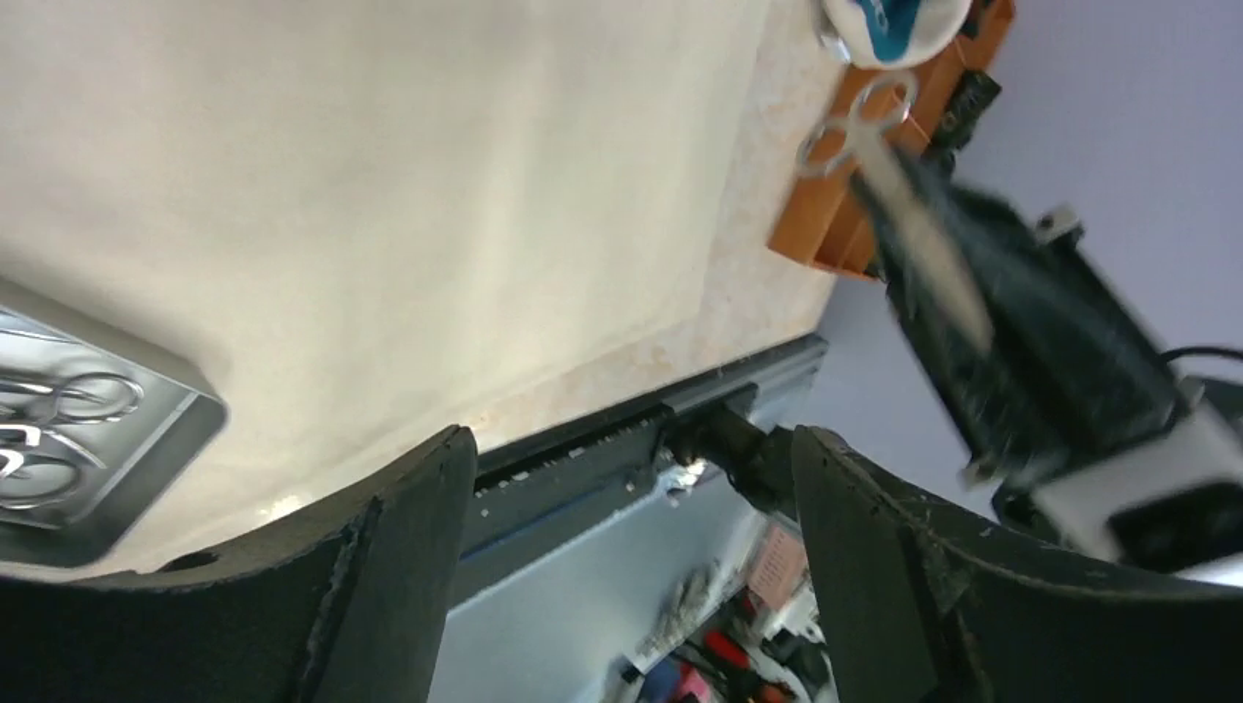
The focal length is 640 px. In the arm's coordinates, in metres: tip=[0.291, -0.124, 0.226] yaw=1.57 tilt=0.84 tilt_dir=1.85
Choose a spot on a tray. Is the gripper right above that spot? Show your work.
Tray: pixel (62, 527)
Where the gripper would land: (267, 190)
Gap right in the picture ≈ -0.121 m
Gap up in the picture ≈ -0.110 m
Picture right, in the arm's axes = (cos(yaw), sin(yaw)) = (cos(1.57), sin(1.57)) = (0.001, 1.000)
Picture up, in the arm's axes = (-sin(yaw), cos(yaw)) = (-1.000, 0.001)
Move = gap right · picture right + gap up · picture up = -0.121 · (0.001, 1.000) + (-0.110) · (-1.000, 0.001) = (0.110, -0.121) m
New position = tip + move = (0.291, -0.124) + (0.110, -0.121) = (0.401, -0.245) m
Distance to move = √(0.110² + (-0.121)²) = 0.164 m
Lined up (within 0.02 m)? 0.164 ≥ 0.02, so no
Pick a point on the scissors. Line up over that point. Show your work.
Scissors: pixel (88, 399)
Where the gripper would land: (267, 190)
Gap right in the picture ≈ -0.089 m
Gap up in the picture ≈ -0.059 m
Picture right, in the arm's axes = (cos(yaw), sin(yaw)) = (cos(1.57), sin(1.57)) = (0.001, 1.000)
Picture up, in the arm's axes = (-sin(yaw), cos(yaw)) = (-1.000, 0.001)
Move = gap right · picture right + gap up · picture up = -0.089 · (0.001, 1.000) + (-0.059) · (-1.000, 0.001) = (0.059, -0.089) m
New position = tip + move = (0.291, -0.124) + (0.059, -0.089) = (0.350, -0.213) m
Distance to move = √(0.059² + (-0.089)²) = 0.107 m
Lined up already (within 0.02 m)? 0.107 ≥ 0.02, so no
